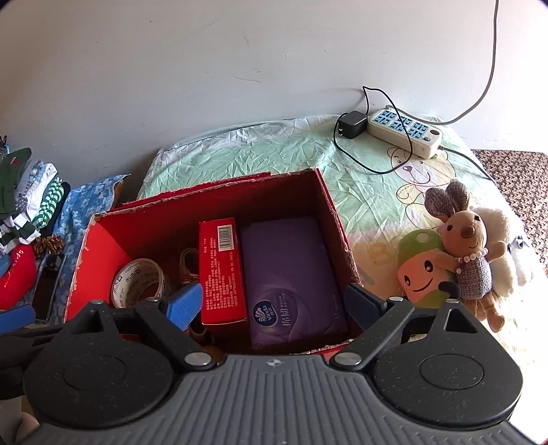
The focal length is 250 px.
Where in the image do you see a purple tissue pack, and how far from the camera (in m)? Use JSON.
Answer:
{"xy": [290, 277], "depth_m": 0.264}

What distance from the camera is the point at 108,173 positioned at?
651 millimetres

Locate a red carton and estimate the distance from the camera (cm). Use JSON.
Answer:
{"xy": [222, 270], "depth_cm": 26.0}

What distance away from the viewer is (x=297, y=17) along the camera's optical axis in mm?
398

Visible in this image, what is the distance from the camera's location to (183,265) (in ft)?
1.040

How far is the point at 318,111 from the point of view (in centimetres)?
57.4

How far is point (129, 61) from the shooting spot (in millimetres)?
422

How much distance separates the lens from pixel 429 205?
0.263 meters

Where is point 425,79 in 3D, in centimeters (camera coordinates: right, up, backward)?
(38.4, 36.8, -49.7)

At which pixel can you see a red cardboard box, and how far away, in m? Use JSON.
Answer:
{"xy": [329, 201], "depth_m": 0.247}

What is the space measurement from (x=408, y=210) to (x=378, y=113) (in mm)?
279

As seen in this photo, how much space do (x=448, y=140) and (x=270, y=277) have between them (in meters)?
0.532

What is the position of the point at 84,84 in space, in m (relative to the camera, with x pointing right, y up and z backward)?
(-0.478, 0.346, -0.430)

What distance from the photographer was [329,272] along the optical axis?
10.49 inches

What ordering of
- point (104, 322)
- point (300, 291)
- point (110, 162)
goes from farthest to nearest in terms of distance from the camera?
1. point (110, 162)
2. point (300, 291)
3. point (104, 322)

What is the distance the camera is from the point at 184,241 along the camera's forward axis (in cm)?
33.5

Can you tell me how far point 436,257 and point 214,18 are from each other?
1.850 ft

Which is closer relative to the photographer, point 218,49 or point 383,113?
point 218,49

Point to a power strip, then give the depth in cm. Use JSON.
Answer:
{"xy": [400, 133], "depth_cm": 47.1}

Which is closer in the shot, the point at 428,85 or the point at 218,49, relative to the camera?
the point at 218,49

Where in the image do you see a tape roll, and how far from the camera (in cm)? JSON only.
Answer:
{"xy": [139, 285], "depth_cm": 33.1}

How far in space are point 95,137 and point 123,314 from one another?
0.709 m
